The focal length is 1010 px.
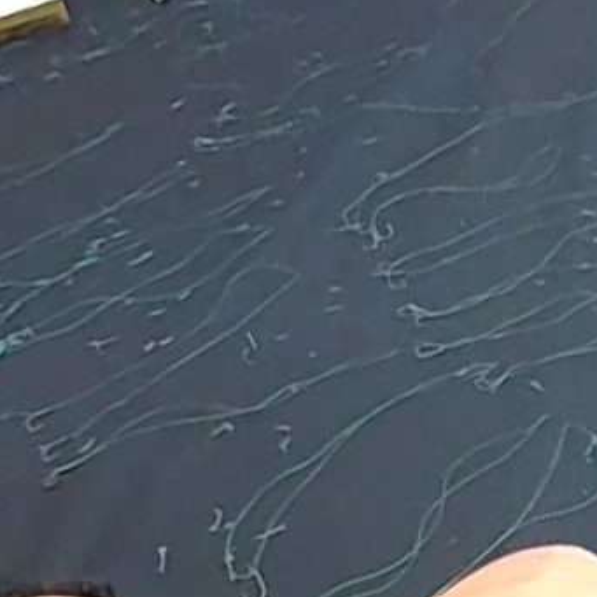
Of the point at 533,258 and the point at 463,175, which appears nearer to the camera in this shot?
the point at 533,258

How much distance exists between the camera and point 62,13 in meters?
0.729

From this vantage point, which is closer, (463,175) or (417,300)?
(417,300)

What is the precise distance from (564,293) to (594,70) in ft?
0.690

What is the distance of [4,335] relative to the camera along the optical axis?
0.481 metres

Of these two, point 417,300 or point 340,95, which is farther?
point 340,95

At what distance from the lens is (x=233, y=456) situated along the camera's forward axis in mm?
404

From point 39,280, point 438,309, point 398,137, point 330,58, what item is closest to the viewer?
point 438,309

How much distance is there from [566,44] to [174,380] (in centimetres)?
36.4

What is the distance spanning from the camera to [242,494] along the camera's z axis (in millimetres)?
390

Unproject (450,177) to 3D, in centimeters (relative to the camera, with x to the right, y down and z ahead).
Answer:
(8.3, -6.5, 54.6)

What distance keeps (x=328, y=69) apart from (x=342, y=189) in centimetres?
14.4

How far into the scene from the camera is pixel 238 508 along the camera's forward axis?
0.386 m

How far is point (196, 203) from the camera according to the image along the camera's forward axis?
0.546 meters

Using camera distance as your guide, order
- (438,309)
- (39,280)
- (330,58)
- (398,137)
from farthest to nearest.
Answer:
1. (330,58)
2. (398,137)
3. (39,280)
4. (438,309)

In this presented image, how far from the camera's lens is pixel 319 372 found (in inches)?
17.28

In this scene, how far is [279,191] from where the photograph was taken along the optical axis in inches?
21.48

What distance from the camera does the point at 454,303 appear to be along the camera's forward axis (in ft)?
1.515

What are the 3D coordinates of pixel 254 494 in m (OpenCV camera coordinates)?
(-0.016, 0.076, 0.390)

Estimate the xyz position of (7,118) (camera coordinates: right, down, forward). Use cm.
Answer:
(-17.2, -10.7, 64.7)

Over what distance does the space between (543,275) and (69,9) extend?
16.45 inches

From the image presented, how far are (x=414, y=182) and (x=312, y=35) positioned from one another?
199 mm

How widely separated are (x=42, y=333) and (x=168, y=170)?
0.137m
